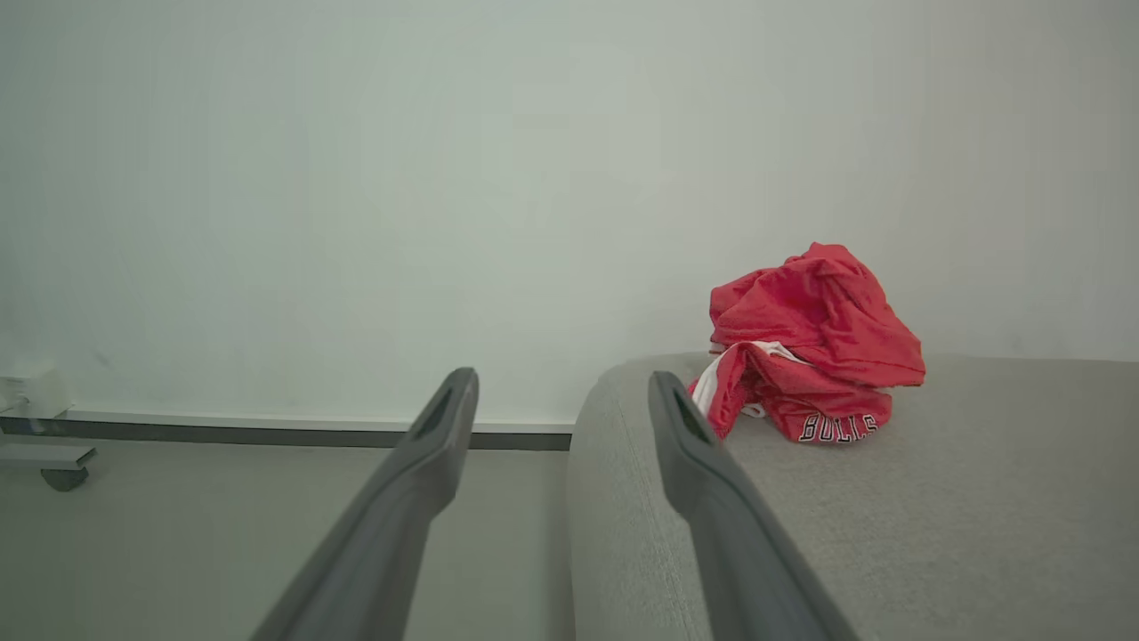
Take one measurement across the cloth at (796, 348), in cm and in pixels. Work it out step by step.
Actual span ≈ 16.0 cm
Edges: (761, 270), (839, 443)
Span in the image = √((839 - 761)² + (443 - 270)²) = 190 px
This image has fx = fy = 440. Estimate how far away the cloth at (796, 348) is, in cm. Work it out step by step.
Distance from the camera = focal length × actual span / span in the image = 440 × 16.0 / 190 = 37.1 cm
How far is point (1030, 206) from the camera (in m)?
0.729
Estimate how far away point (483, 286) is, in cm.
75.7
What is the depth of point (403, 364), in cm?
81.5
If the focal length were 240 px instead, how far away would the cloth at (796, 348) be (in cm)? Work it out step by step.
Distance from the camera = focal length × actual span / span in the image = 240 × 16.0 / 190 = 20.2 cm
